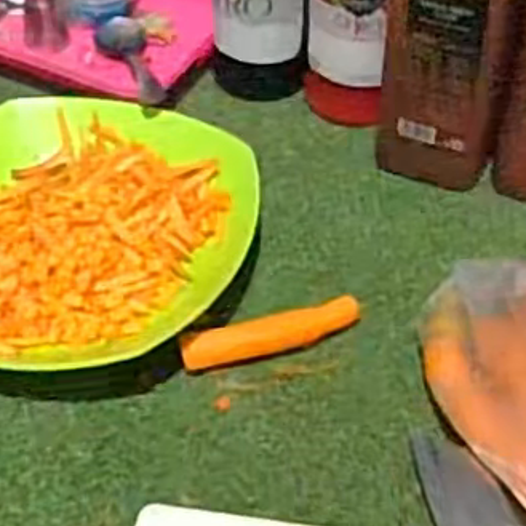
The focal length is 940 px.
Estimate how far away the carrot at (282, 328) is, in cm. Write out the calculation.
Edges: (181, 358), (360, 312)
Real size across the view ≈ 10.2 cm
Size in the image = √((360 − 181)² + (358 − 312)²) = 185 px
Depth = focal length × real size ÷ size in the image = 940 × 10.2 ÷ 185 = 51.8 cm
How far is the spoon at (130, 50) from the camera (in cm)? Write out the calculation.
Edges: (104, 20), (166, 99)
Real size across the view ≈ 7.4 cm
Size in the image = √((166 − 104)² + (99 − 20)²) = 100 px
Depth = focal length × real size ÷ size in the image = 940 × 7.4 ÷ 100 = 69.6 cm
